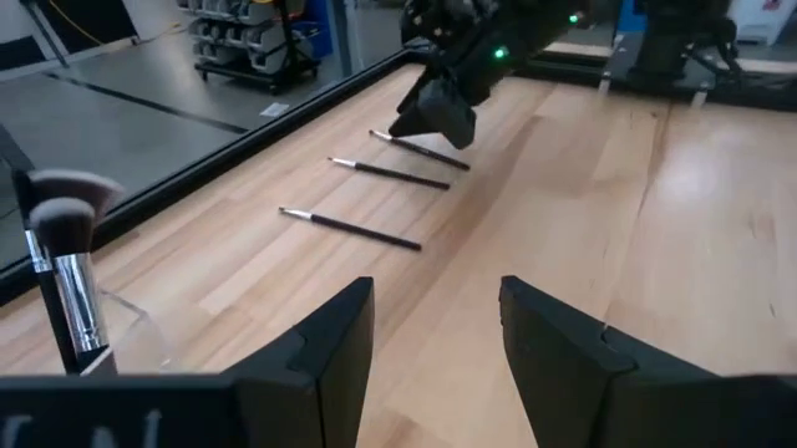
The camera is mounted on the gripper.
Moving straight along its axis, the tool tip reaches the level of the brush at (62, 217) after 7.9 cm.
The side offset from the fingertips to the silver ferrule at (72, 265) works out to 16.5 cm left.
Relative to the end effector, the brush at (62, 217) falls on the left.
In the gripper's forward direction, the gap from the tips to the silver ferrule at (72, 265) measures 7.3 cm.
